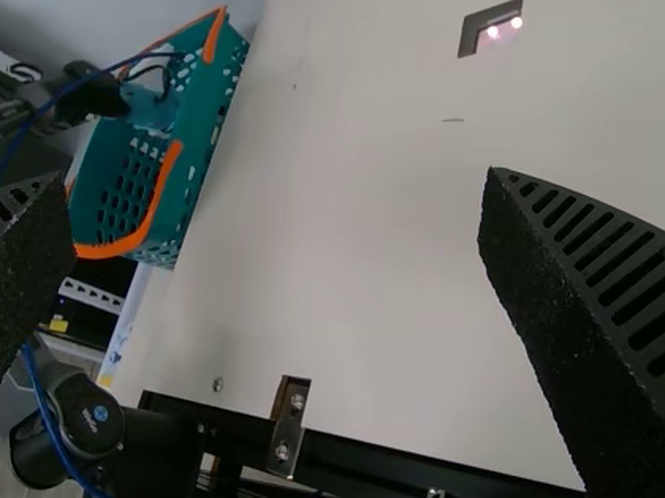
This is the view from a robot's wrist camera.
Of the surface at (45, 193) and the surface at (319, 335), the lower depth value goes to the surface at (45, 193).
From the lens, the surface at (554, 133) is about 480 millimeters away.
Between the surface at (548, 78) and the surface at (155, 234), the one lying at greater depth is the surface at (155, 234).
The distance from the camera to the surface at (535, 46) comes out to 525 millimeters.
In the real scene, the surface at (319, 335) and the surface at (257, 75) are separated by 413 millimeters, point to point.
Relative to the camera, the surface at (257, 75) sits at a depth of 823 millimeters.
